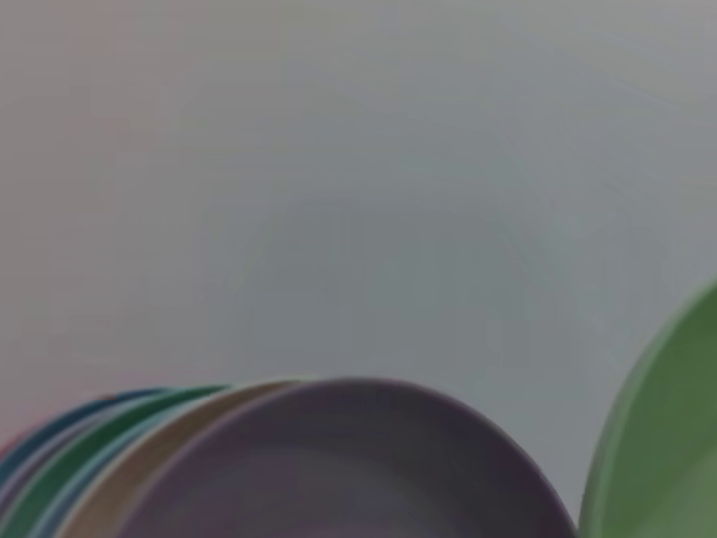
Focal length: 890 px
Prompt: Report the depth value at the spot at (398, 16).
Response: Its depth is about 541 millimetres.

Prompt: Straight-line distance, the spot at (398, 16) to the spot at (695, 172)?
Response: Somewhere around 235 millimetres.

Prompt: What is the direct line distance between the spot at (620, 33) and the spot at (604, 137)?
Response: I get 75 millimetres.

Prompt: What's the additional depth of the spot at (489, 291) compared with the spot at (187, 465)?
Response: The spot at (489, 291) sits 276 millimetres further back.

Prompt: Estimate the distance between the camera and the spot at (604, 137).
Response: 588 millimetres or so.

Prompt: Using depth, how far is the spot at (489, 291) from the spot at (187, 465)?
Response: Close to 308 millimetres.

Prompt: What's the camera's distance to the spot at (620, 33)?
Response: The camera is 603 millimetres from the spot at (620, 33).

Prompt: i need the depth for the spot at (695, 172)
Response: It's 612 millimetres away.

